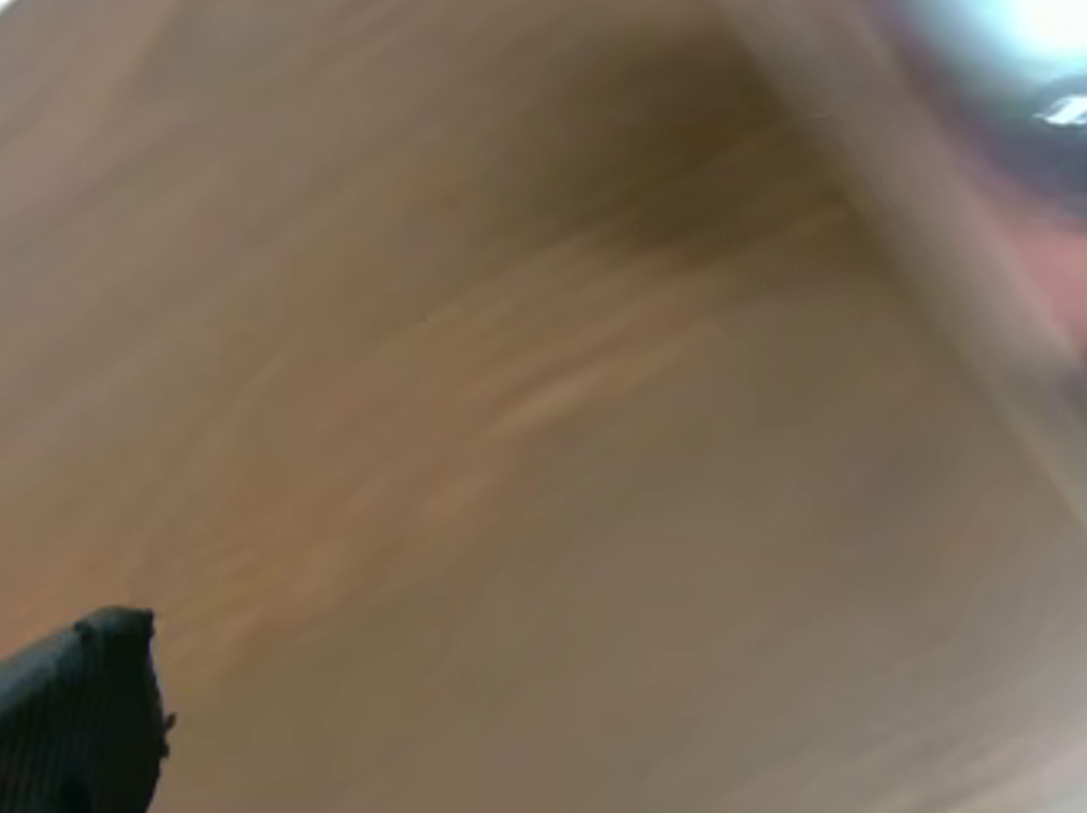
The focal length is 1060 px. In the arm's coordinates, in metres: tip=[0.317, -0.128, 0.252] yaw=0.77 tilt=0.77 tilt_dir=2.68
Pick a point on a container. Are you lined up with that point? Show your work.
Container: at (961, 300)
Spot straight below the gripper: (885, 592)
Offset right in the picture ≈ 0.028 m
Offset up in the picture ≈ 0.094 m
Picture right, in the arm's axes = (cos(yaw), sin(yaw)) = (cos(0.77), sin(0.77)) = (0.718, 0.696)
Picture up, in the arm's axes = (-sin(yaw), cos(yaw)) = (-0.696, 0.718)
Move = offset right × picture right + offset up × picture up = 0.028 × (0.718, 0.696) + 0.094 × (-0.696, 0.718) = (-0.045, 0.087) m
Target = tip + move = (0.317, -0.128) + (-0.045, 0.087) = (0.272, -0.041) m
Distance to move = √((-0.045)² + 0.087²) = 0.098 m
Lined up (within 0.02 m)? 0.098 ≥ 0.02, so no
